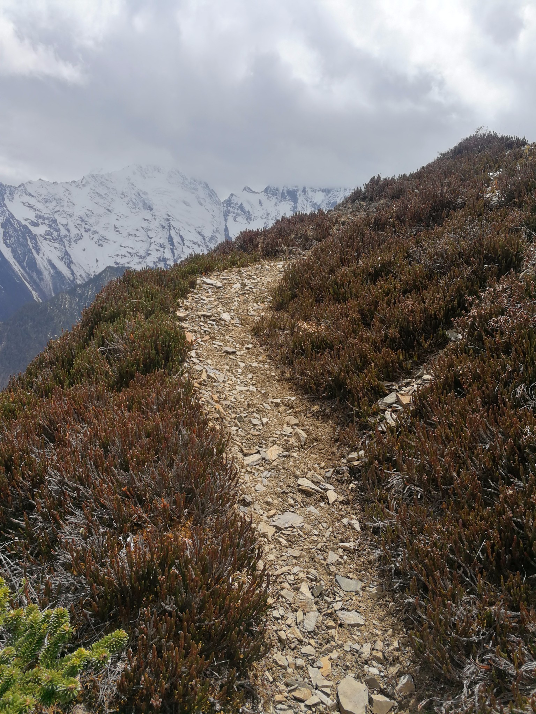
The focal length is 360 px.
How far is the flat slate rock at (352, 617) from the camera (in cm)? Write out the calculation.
Edge pixels: (338, 618), (363, 619)
True size ≈ 19.7 cm
Size in the image = √((363 - 338)² + (619 - 618)²) = 25 px
Depth = focal length · true size / size in the image = 360 · 19.7 / 25 = 283.7 cm
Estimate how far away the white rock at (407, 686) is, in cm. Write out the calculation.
Edge pixels: (405, 674), (405, 696)
True size ≈ 14.2 cm
Size in the image = 696 - 674 = 22 px
Depth = focal length · true size / size in the image = 360 · 14.2 / 22 = 232.4 cm
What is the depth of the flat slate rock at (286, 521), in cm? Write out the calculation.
Edge pixels: (272, 523), (302, 518)
True size ≈ 31.0 cm
Size in the image = √((302 - 272)² + (523 - 518)²) = 30 px
Depth = focal length · true size / size in the image = 360 · 31.0 / 30 = 372.0 cm
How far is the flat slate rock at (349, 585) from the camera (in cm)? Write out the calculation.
Edge pixels: (335, 579), (361, 586)
True size ≈ 22.4 cm
Size in the image = √((361 - 335)² + (586 - 579)²) = 27 px
Depth = focal length · true size / size in the image = 360 · 22.4 / 27 = 298.7 cm
